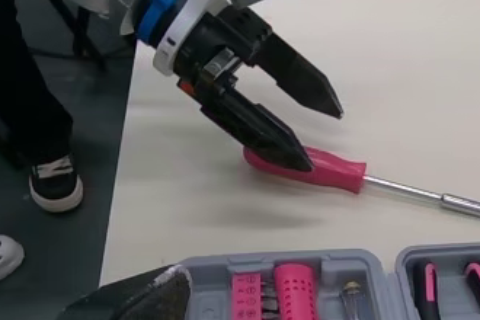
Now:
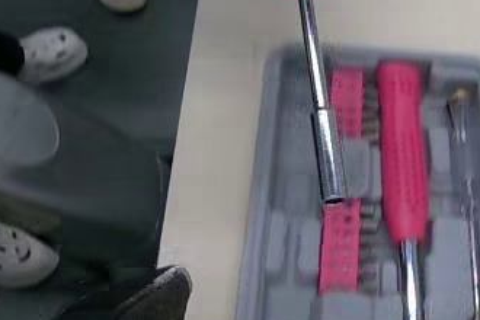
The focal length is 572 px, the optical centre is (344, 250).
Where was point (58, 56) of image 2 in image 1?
out of view
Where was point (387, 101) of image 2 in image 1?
[284, 300]
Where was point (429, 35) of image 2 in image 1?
[321, 231]
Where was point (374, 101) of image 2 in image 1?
[272, 301]
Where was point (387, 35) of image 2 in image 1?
[283, 236]
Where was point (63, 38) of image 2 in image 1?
out of view
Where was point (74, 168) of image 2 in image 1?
out of view
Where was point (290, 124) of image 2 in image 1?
out of view
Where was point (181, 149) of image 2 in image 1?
out of view
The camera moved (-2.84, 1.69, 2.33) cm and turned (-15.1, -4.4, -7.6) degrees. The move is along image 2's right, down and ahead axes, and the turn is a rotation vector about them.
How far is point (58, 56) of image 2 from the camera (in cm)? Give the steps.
Match in image 1: out of view, so can't triangulate
Depth ≈ 112.5 cm
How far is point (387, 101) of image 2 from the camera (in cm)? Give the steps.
Match in image 1: (284, 300)
Lens distortion: small
Without the rotation = (284, 300) rotated by (15.1, 4.4, 7.6) degrees = (332, 143)
Parallax in x = 332 - 387 = -55 px
Pixels from centre = 332 - 344 = -12 px
Depth = (focal length · move right - pixels from centre · move ahead) / parallax = (572 · (-2.84) - (-12) · 2.33) / (-55) = (-1624.48 - (-27.96)) / (-55) = -1596.52 / (-55) = 29.0 cm
